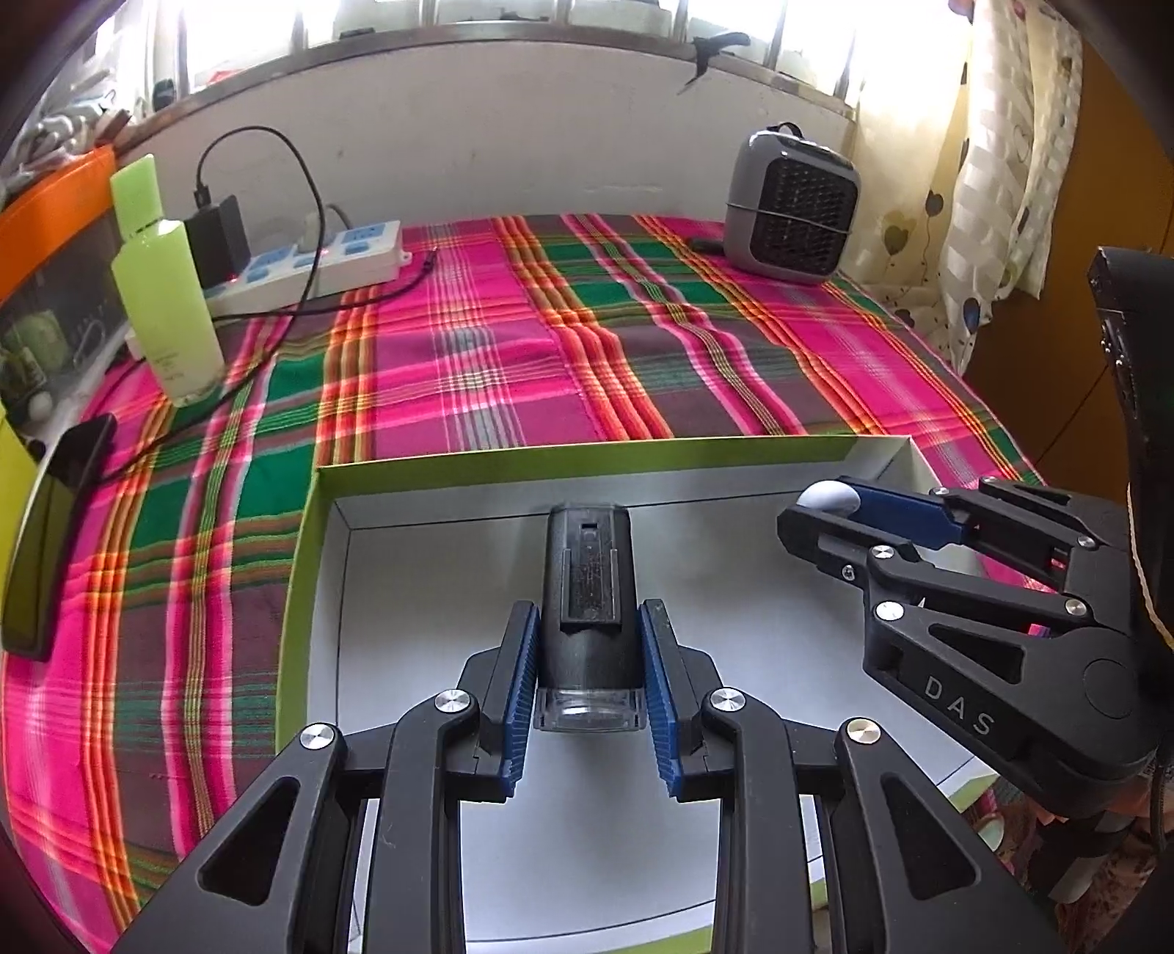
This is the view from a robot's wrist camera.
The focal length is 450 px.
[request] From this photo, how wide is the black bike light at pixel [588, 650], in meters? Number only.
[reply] 0.025
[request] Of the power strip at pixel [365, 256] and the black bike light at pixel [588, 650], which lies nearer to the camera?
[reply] black bike light
